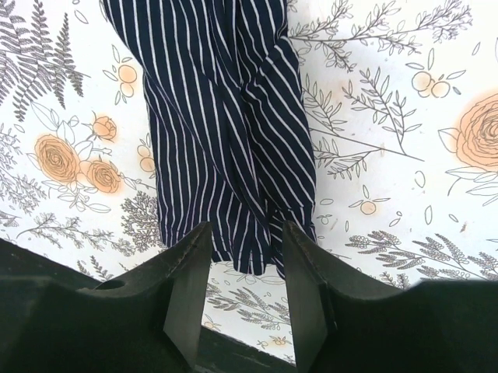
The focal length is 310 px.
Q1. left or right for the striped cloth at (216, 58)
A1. left

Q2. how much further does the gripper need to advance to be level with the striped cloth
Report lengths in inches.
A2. approximately 2.8 in

